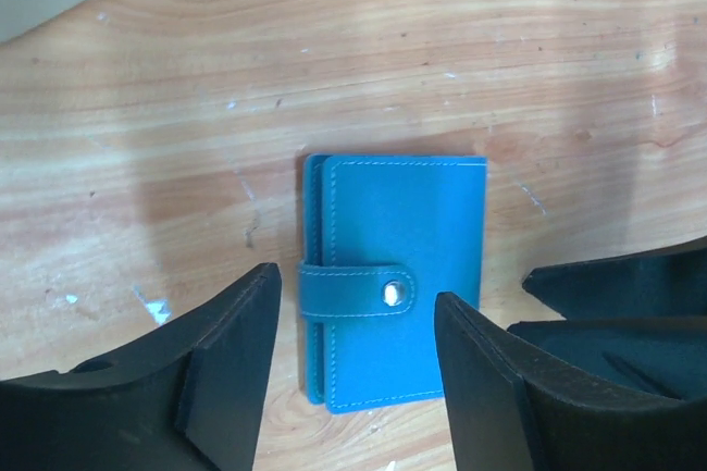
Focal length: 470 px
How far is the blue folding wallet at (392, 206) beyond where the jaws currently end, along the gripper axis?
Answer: 4.9 cm.
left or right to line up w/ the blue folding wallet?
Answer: Right.
